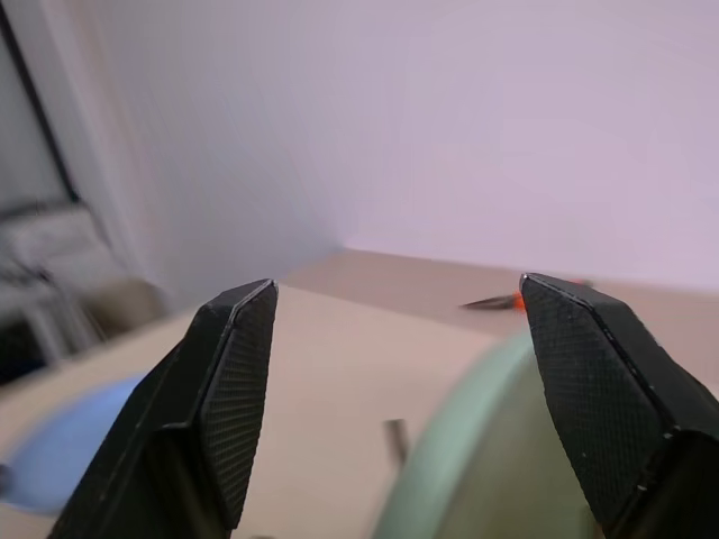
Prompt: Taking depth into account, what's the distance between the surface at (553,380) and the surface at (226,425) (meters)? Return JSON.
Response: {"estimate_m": 0.061}

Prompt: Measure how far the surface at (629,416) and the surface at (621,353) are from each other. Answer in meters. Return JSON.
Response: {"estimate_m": 0.009}

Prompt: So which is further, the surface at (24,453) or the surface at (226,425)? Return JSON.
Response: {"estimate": "surface at (24,453)"}

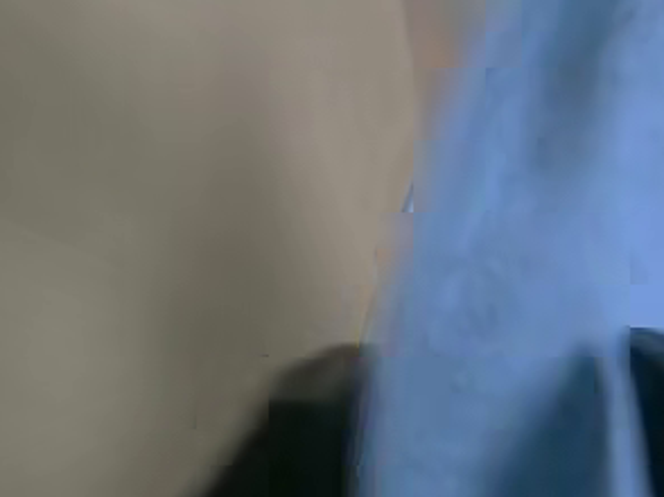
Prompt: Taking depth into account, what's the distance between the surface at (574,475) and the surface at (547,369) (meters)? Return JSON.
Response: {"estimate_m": 0.011}

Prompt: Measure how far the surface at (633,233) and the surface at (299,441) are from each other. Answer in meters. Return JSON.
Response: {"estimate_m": 0.049}

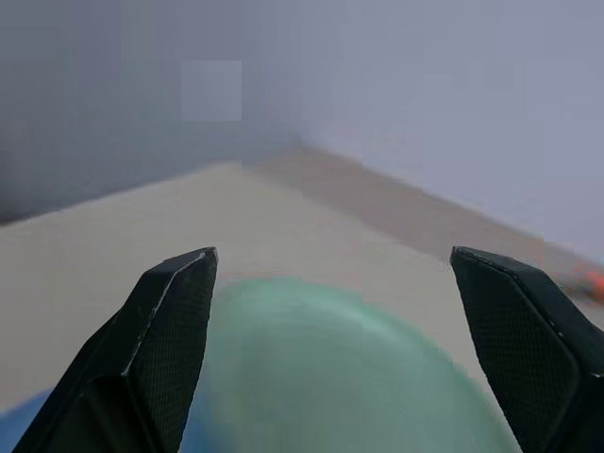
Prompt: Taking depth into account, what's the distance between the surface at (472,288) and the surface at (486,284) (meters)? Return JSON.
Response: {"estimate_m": 0.008}

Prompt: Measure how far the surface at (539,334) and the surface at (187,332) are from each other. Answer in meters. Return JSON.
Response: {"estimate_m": 0.068}

